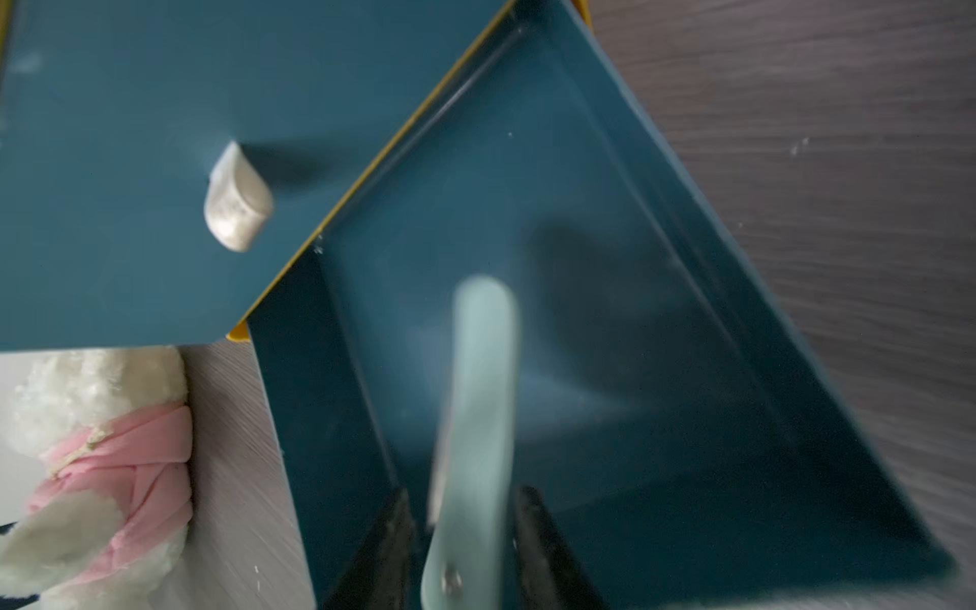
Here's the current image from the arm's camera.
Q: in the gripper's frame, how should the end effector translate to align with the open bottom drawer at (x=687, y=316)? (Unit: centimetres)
Roughly 8.0 cm right and 2.7 cm up.
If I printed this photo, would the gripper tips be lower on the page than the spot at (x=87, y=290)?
Yes.
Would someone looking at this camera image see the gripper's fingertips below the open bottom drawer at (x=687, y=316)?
Yes.
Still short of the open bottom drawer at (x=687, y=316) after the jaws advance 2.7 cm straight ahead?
yes
